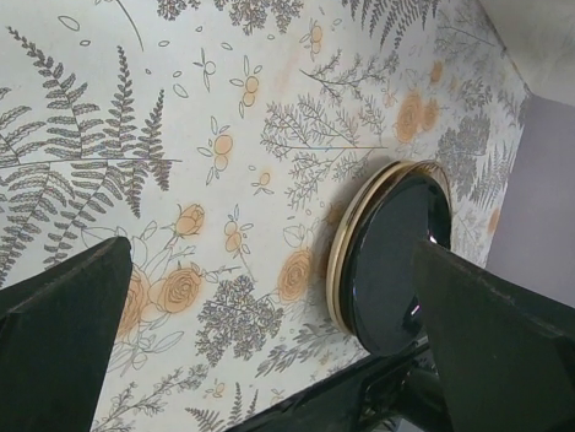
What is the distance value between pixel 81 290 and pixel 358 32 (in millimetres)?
269

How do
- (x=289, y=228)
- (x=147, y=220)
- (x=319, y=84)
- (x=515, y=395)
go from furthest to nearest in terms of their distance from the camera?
(x=289, y=228), (x=319, y=84), (x=147, y=220), (x=515, y=395)

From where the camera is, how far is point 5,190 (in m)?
0.177

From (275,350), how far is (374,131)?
0.593 ft

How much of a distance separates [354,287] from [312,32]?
17.7cm

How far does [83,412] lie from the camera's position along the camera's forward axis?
0.379 feet

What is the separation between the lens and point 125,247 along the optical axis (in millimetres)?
146

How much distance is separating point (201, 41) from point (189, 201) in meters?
0.081

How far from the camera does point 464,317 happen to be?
0.112 metres

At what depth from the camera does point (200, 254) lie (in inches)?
10.49

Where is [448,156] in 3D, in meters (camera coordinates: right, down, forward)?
(0.168, -0.062, 0.504)

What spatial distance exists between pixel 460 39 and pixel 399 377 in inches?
14.28

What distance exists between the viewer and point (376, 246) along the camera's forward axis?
37.2cm

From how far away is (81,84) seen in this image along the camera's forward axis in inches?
7.37

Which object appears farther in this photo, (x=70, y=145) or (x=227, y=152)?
(x=227, y=152)

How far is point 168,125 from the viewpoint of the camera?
22.5cm

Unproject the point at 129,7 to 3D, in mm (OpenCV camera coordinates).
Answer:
(-66, -86, 193)

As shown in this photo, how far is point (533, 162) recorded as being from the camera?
2.385 ft

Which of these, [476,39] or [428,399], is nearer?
[476,39]

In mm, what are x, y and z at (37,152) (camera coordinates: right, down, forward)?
(-97, -25, 182)

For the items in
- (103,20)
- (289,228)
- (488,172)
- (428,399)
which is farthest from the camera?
(488,172)

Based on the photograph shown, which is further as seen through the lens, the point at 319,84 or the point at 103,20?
the point at 319,84

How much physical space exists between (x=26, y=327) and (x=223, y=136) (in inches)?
7.02
